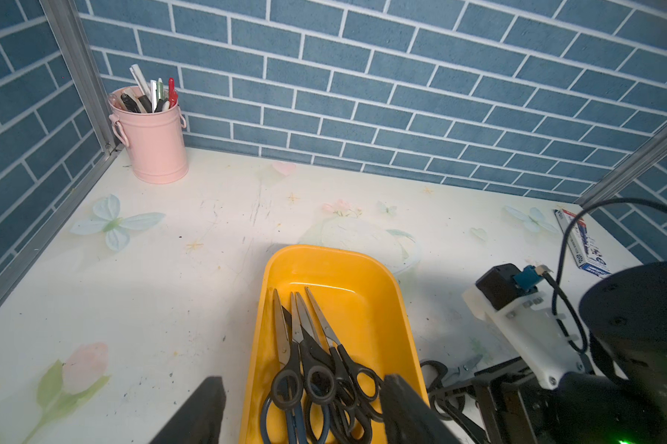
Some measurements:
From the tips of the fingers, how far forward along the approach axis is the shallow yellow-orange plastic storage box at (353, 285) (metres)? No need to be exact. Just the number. 0.23
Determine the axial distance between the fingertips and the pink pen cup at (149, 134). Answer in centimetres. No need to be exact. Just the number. 35
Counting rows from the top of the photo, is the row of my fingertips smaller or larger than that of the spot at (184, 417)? smaller
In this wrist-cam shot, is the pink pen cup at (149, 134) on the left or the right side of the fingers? left
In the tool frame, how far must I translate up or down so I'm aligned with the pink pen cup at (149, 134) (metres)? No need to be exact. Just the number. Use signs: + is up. 0.04
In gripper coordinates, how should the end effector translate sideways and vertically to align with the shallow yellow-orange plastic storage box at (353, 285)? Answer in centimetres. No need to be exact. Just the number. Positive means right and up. 7, -13
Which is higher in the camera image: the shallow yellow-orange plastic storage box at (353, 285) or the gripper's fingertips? the shallow yellow-orange plastic storage box at (353, 285)
